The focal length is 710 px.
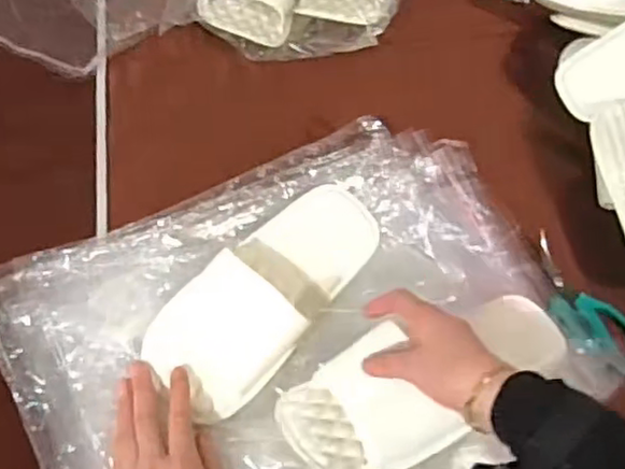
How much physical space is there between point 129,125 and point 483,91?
15.47 inches

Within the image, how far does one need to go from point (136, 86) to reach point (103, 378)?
35.0cm

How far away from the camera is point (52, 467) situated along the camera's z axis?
0.518 m

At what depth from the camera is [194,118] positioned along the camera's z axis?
0.760 metres

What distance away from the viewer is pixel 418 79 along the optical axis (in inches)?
32.33

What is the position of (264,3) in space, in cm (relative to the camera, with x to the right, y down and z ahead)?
(-5.7, -27.1, 84.0)

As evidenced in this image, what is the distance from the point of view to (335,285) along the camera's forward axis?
617mm

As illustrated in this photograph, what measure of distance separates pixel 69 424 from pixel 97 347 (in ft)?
0.204

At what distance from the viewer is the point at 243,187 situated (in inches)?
25.63

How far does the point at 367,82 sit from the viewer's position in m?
0.814

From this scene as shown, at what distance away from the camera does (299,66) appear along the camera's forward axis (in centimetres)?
81.8

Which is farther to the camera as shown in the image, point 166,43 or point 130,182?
point 166,43

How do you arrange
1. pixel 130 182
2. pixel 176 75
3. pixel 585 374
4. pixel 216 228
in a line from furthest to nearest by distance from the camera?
pixel 176 75 > pixel 130 182 > pixel 216 228 > pixel 585 374

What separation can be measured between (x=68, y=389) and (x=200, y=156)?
285mm

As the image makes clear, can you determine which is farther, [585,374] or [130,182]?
[130,182]

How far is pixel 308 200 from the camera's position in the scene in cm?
64.4

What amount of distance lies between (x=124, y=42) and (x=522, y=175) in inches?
18.26

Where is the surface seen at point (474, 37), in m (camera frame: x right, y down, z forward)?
(0.196, -0.238, 0.862)

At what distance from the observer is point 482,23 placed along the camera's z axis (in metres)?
0.876

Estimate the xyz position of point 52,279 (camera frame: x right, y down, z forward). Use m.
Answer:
(-0.209, 0.036, 0.573)

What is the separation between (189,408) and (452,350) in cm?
20.5

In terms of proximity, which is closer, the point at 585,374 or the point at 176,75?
the point at 585,374

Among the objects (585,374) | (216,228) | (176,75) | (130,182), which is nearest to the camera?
(585,374)
